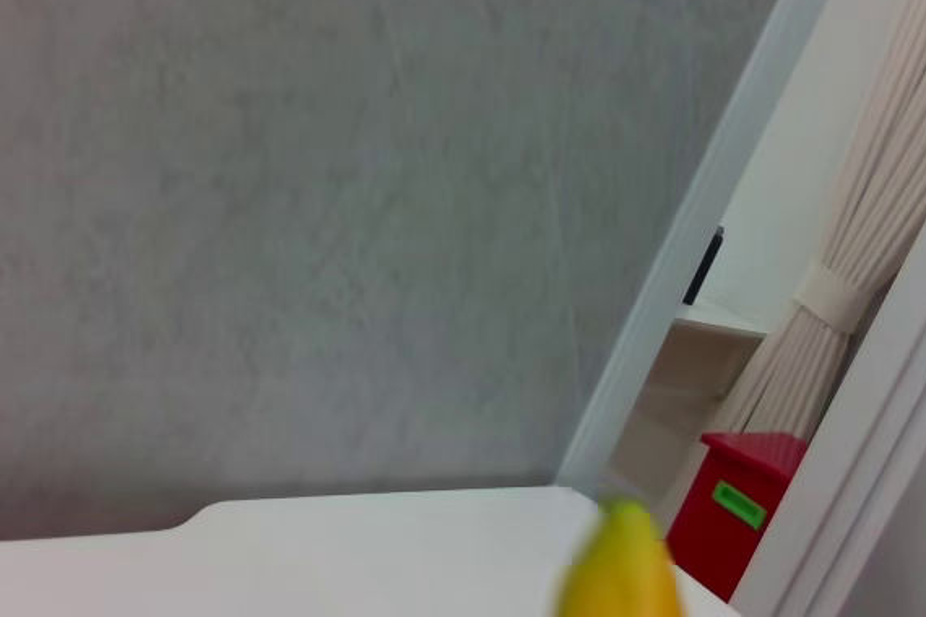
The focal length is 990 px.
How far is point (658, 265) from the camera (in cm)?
81.5
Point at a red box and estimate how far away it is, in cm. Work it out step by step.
Location: (741, 504)
Edges: (692, 484), (768, 522)
Size in pixels = sqrt((768 - 692)**2 + (522 - 484)**2) = 85 px
Actual size ~ 14.1 cm
Distance = focal length * actual size / size in pixels = 990 * 14.1 / 85 = 164.2 cm
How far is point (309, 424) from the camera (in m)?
0.639
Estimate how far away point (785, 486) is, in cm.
163.3
